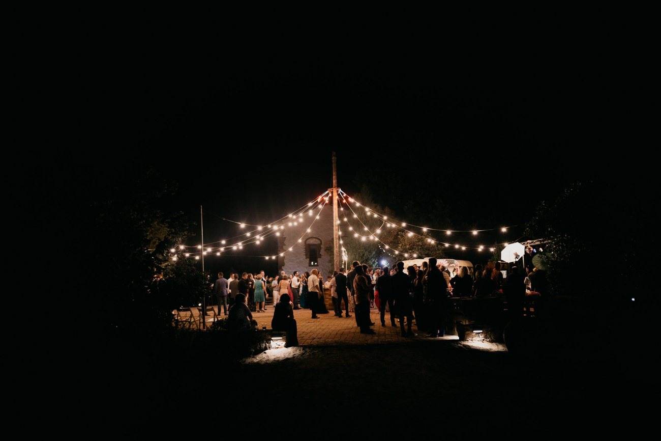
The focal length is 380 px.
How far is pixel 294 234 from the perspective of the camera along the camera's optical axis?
81.3ft

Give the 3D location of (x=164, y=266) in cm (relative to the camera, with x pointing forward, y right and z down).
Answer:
(894, -395, 109)

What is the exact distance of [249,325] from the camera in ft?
23.1

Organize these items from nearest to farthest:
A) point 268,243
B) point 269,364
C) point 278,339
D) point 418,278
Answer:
point 269,364
point 278,339
point 418,278
point 268,243

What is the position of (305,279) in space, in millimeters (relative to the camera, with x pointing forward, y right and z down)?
(15984, -1071, 2499)

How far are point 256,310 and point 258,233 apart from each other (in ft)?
44.3

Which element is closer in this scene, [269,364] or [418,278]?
[269,364]

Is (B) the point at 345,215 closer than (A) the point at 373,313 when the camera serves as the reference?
No

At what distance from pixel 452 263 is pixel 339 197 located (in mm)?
8768

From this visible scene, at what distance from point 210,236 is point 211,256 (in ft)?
5.17

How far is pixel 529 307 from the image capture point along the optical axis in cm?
887

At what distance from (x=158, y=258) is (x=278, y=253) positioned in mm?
19290

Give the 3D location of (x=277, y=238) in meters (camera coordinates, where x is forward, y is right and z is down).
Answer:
(25.73, -3.64, 1.20)

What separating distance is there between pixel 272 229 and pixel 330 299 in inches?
339

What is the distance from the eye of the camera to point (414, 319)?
10828 mm

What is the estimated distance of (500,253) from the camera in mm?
26297

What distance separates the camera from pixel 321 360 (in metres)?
6.11

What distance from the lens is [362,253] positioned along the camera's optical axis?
76.4 ft

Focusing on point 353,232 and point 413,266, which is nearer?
point 413,266

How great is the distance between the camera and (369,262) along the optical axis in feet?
77.0

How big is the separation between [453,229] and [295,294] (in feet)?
55.1

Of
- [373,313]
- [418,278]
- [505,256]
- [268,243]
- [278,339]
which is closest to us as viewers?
[278,339]

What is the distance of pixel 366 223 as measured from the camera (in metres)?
23.2
